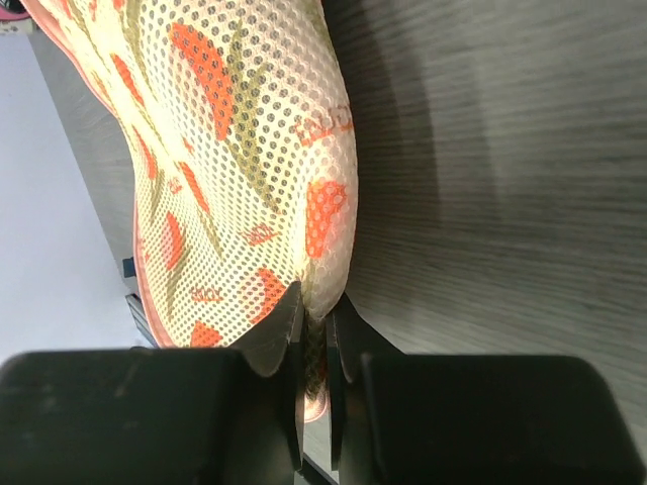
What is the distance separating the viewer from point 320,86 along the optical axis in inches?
4.11

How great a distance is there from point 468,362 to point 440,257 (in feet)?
0.33

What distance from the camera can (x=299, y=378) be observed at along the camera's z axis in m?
0.11

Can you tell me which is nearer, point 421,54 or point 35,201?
point 421,54

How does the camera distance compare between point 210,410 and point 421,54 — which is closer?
point 210,410

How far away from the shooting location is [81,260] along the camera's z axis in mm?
722

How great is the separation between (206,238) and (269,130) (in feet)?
0.23

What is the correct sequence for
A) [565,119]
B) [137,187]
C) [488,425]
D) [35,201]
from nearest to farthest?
1. [488,425]
2. [565,119]
3. [137,187]
4. [35,201]

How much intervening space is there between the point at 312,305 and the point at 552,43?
3.41 inches

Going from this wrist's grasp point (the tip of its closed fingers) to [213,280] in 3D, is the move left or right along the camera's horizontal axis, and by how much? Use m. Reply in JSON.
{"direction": "left", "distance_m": 0.044}

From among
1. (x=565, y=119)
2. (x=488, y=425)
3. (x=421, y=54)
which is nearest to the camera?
(x=488, y=425)

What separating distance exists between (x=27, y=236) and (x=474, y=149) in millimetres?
781

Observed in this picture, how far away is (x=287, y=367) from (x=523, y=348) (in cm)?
8.0

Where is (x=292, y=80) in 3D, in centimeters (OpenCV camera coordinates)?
(-0.9, -4.3, 10.5)

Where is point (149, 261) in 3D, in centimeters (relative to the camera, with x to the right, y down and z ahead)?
(-9.3, 1.0, 20.8)

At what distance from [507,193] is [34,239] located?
78.8 centimetres

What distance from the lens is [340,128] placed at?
0.343ft

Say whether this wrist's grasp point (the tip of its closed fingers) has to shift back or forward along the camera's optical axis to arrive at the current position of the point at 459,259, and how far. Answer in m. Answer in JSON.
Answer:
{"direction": "back", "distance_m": 0.023}

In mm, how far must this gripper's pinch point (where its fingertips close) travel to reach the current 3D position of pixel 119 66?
117

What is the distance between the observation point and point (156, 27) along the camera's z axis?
0.12 m

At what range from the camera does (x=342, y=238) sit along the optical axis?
0.11 m

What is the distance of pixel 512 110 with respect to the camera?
0.322 feet

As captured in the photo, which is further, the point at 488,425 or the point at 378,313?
the point at 378,313

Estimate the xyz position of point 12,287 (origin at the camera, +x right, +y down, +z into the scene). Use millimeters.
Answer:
(-532, 77, 666)

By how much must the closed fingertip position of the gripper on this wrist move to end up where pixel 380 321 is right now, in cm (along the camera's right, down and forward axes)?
(2.7, 1.6, 2.1)

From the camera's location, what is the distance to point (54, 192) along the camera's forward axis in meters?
0.68

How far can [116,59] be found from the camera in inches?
6.07
